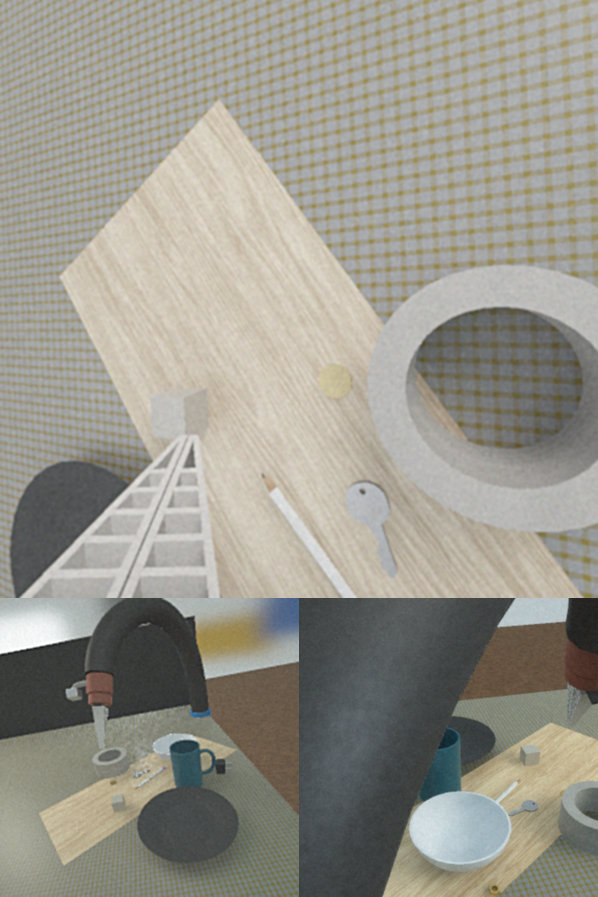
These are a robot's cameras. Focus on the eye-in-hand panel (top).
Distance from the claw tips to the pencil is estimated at 0.161 meters.
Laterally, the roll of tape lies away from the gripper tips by 0.153 meters right.
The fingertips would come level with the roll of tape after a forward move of 0.023 meters.
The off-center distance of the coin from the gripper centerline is 0.072 meters right.
